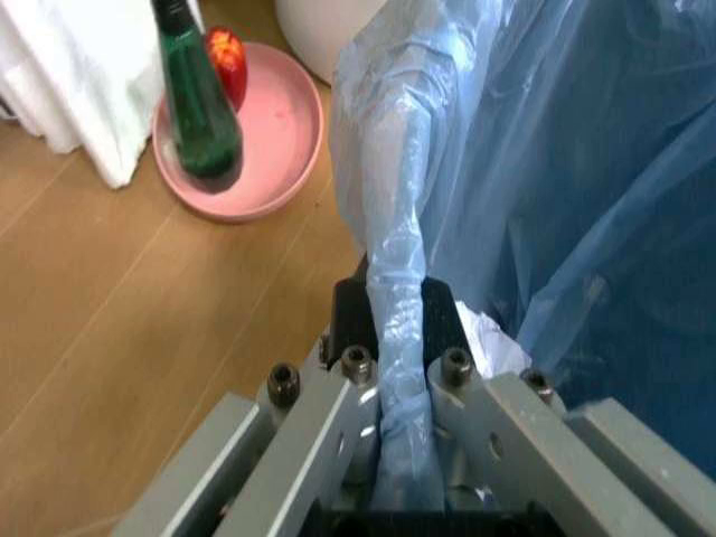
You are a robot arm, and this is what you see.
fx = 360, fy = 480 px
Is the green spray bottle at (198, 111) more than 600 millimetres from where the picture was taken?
no

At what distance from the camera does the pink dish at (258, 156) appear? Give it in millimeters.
470 millimetres

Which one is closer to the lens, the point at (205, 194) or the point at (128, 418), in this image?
the point at (128, 418)

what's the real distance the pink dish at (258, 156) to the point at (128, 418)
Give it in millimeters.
271 millimetres

